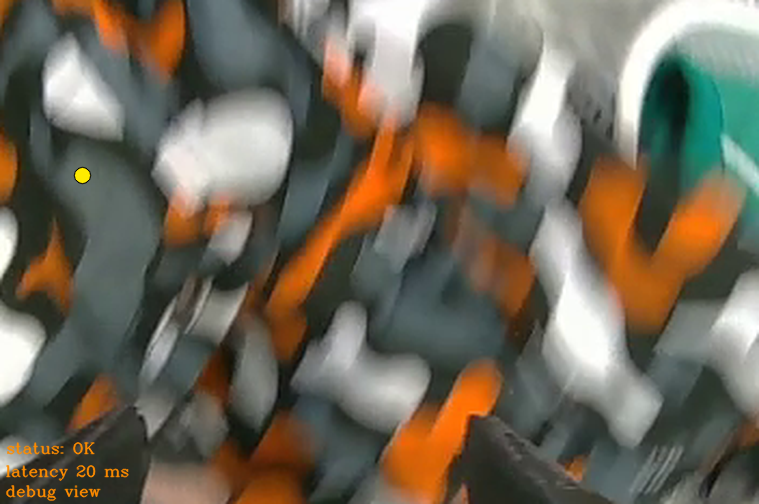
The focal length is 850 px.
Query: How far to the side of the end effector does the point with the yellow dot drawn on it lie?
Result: left: 7.3 centimetres
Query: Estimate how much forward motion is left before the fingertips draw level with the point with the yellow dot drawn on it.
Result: 11.6 centimetres
